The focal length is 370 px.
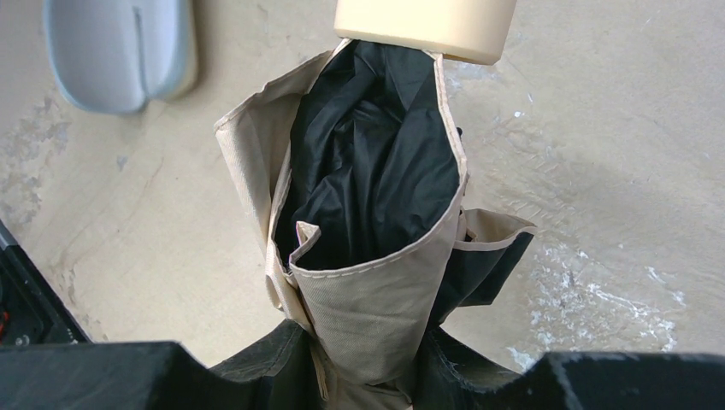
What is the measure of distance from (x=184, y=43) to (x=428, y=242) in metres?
0.353

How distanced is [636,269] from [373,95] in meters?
0.211

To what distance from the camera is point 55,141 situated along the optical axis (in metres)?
0.437

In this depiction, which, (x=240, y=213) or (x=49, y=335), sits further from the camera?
(x=49, y=335)

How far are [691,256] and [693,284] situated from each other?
0.016 meters

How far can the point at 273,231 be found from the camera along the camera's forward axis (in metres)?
0.101

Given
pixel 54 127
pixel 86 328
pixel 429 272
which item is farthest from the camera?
pixel 54 127

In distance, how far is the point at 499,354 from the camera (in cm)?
24.9

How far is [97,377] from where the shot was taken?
31 millimetres

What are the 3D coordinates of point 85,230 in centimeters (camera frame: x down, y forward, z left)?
(2.2, 41.0, 31.7)

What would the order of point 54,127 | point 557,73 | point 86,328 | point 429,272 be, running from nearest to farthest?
point 429,272 → point 557,73 → point 86,328 → point 54,127

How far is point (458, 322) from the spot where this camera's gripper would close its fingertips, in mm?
138

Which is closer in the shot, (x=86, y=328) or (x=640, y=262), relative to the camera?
(x=640, y=262)

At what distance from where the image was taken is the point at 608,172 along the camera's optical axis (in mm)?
231

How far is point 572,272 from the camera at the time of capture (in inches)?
9.29

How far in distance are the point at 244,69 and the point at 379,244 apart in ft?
0.998

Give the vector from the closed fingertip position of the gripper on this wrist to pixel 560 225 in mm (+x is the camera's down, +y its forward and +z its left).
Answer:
(-26, 93, -126)

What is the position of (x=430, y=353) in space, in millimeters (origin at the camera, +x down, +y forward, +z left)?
(35, 92, -15)

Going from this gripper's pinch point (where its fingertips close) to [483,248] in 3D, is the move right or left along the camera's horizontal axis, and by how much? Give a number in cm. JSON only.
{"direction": "right", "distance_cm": 3.2}

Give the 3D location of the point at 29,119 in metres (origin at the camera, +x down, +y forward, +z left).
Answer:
(-0.114, 0.459, 0.425)

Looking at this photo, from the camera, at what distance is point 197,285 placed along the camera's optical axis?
34.7cm

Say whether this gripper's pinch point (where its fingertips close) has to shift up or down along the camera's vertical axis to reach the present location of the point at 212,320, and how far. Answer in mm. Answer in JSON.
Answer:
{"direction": "down", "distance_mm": 65}

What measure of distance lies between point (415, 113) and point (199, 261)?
31.5 centimetres

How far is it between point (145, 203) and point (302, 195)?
0.345 m

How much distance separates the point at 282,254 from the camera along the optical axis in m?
0.102

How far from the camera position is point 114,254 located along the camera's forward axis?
1.281 ft

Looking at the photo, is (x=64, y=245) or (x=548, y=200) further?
(x=64, y=245)
